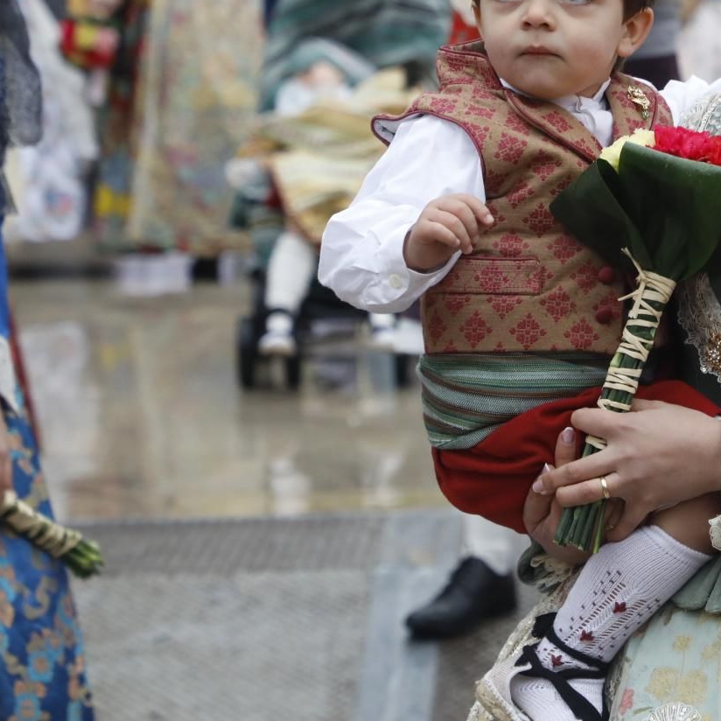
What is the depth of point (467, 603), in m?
4.30
